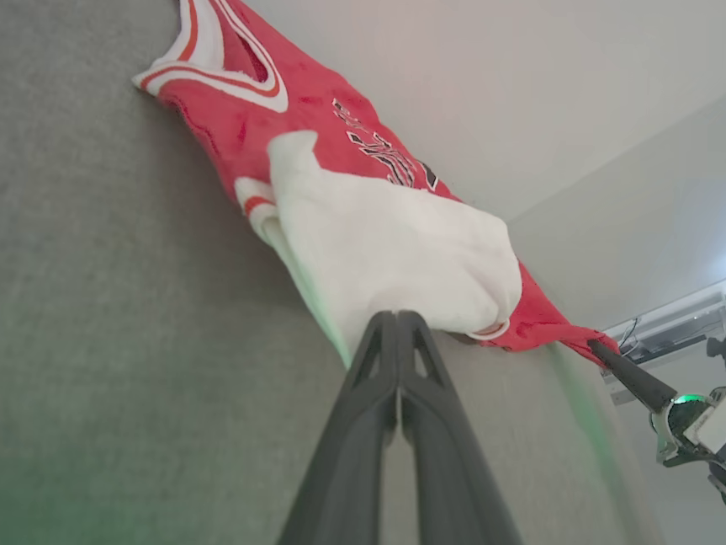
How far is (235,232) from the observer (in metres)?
0.170

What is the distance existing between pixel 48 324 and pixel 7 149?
0.187 ft

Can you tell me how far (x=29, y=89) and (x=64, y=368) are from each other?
98 mm

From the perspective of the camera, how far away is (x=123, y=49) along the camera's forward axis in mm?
181

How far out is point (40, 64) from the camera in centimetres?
14.9

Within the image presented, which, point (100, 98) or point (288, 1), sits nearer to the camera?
point (100, 98)

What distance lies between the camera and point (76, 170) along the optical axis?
138 mm

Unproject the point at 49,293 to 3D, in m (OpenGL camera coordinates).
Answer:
(-0.083, -0.005, -0.115)

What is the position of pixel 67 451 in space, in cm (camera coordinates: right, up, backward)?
(-7.0, -4.2, -10.3)

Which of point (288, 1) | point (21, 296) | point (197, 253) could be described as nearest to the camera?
point (21, 296)

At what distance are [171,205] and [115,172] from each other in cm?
2.0

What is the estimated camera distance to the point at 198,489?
118 mm

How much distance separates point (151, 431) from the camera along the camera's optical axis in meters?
0.117

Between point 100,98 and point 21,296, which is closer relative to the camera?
point 21,296

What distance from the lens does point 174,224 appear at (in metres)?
0.153

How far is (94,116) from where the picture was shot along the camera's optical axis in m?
0.153

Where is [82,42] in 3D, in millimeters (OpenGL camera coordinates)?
(-113, 92, -167)

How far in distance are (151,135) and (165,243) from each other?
51mm

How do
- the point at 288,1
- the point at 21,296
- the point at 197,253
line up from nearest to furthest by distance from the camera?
the point at 21,296 < the point at 197,253 < the point at 288,1

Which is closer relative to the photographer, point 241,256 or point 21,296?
point 21,296

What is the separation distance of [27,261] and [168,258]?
1.49 inches

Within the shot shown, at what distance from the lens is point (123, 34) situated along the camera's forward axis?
0.609 feet

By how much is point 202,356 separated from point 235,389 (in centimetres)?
1.5
